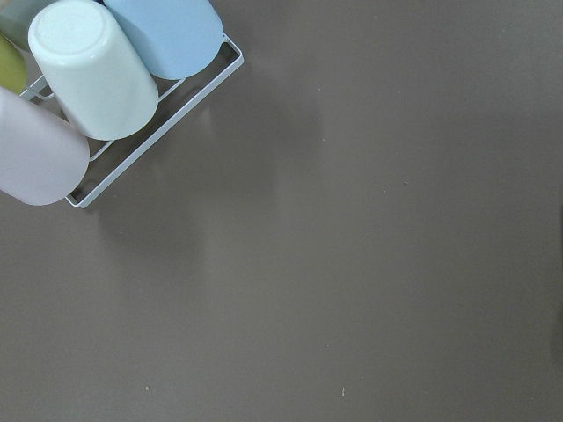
- Along the optical axis, what's the offset from point <27, 120> to point <385, 191> in centimeters?
- 12.0 centimeters.
- Any idea how far the cup rack at <165, 127> is from point <505, 47> in centimeters?
- 35.1 centimeters.
- Depth estimate for the cup rack at <165, 127>, please. [centimeters]
- 41.5 centimeters.
- Along the viewing direction, how far away is point <472, 347> in centimeters?
- 38.2 centimeters.
- how far between point <472, 347> and point <374, 306>
[centimeters]
- 9.8 centimeters.
- So how far away from us is point <268, 304> in this picture in centimeters?
- 39.7 centimeters.
- From the camera, how far is point <344, 90> in centimeters?
- 41.4 centimeters.
